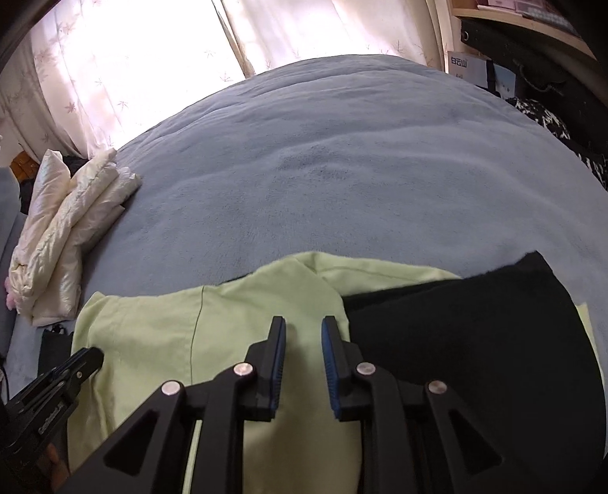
Given the blue bed at pixel x=341, y=169 and pixel x=290, y=263, the farther one from the lens is the blue bed at pixel x=341, y=169.
Given pixel x=158, y=129 and pixel x=281, y=150, the farther one from the lens is pixel x=158, y=129.
Given pixel x=272, y=337 and pixel x=139, y=111, the farther one from the lens is pixel x=139, y=111.
Given pixel x=354, y=195 and pixel x=376, y=389, the farther one from the lens is pixel x=354, y=195.
